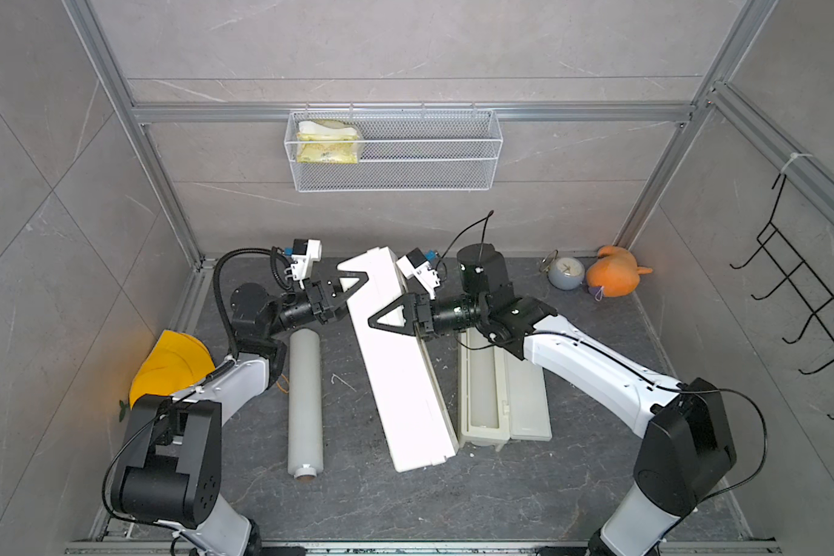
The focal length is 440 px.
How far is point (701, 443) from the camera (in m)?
0.487
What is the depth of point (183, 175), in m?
1.077
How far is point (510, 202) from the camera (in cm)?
114.1
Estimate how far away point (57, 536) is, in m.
0.754
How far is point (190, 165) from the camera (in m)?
1.049
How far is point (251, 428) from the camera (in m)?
0.921
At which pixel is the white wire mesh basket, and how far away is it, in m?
(350, 151), 0.878 m
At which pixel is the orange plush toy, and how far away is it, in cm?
(616, 271), 109.0 cm
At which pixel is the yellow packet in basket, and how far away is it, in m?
(336, 142), 0.883 m
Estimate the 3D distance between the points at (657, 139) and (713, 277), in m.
0.329
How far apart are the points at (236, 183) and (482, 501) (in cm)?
90.0
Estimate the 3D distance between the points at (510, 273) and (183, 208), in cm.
88.0
